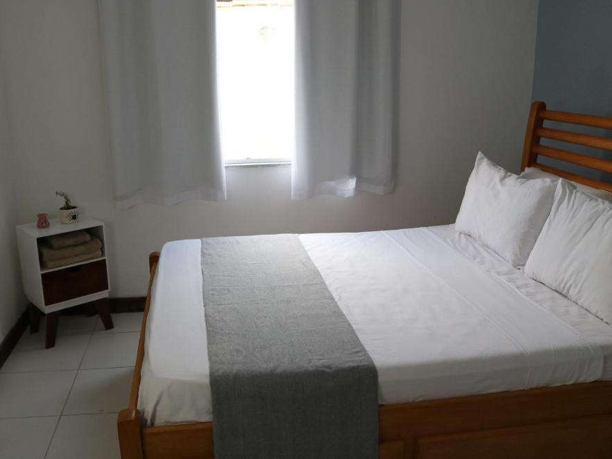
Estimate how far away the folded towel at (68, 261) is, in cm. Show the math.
Edges: (42, 265), (102, 255)
Real size ≈ 33.0 cm
Size in pixels = √((102 − 42)² + (265 − 255)²) = 61 px
Focal length ≈ 600 px
Depth = focal length × real size / size in pixels = 600 × 33.0 / 61 = 324.6 cm
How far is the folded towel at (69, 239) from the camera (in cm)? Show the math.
Edges: (41, 245), (91, 235)
Real size ≈ 27.9 cm
Size in pixels = √((91 − 41)² + (245 − 235)²) = 51 px
Depth = focal length × real size / size in pixels = 600 × 27.9 / 51 = 328.2 cm
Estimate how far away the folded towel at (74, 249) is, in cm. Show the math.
Edges: (40, 253), (102, 244)
Real size ≈ 34.2 cm
Size in pixels = √((102 − 40)² + (253 − 244)²) = 63 px
Depth = focal length × real size / size in pixels = 600 × 34.2 / 63 = 325.7 cm
